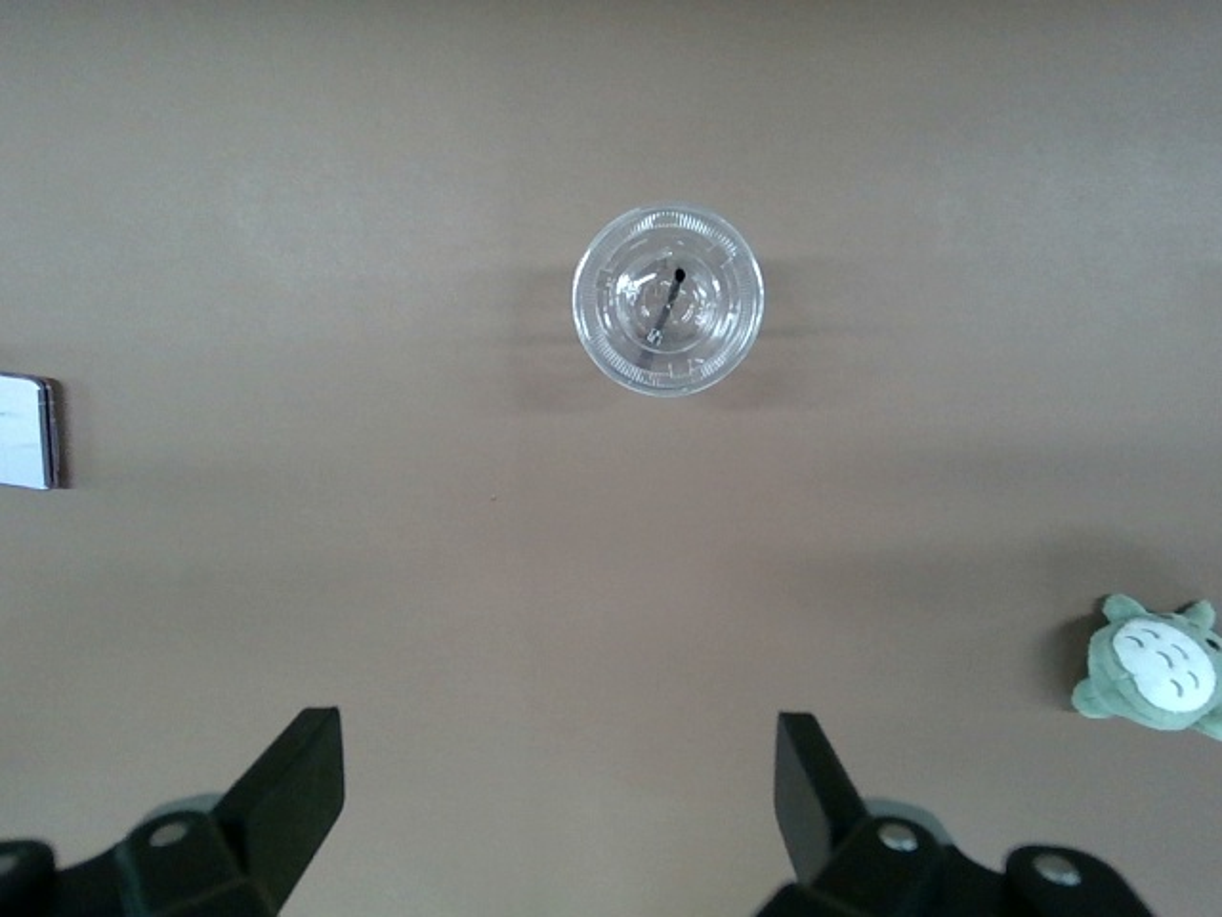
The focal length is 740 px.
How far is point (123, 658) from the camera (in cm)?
60.4
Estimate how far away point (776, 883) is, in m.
0.60
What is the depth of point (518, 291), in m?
0.53
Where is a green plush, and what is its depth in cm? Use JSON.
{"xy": [1152, 663], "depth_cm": 48.9}
